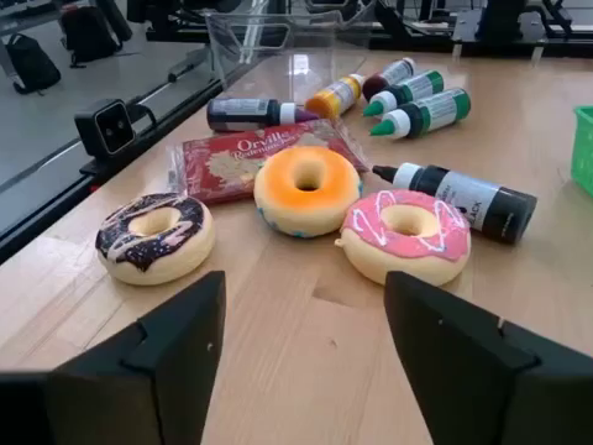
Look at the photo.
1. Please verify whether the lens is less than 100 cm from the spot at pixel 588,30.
yes
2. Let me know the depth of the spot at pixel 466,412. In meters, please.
0.072
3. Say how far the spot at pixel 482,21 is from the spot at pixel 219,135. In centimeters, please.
44.4
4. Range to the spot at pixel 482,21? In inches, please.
23.9
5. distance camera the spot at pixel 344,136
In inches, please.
16.3
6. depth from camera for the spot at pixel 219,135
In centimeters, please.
44.5
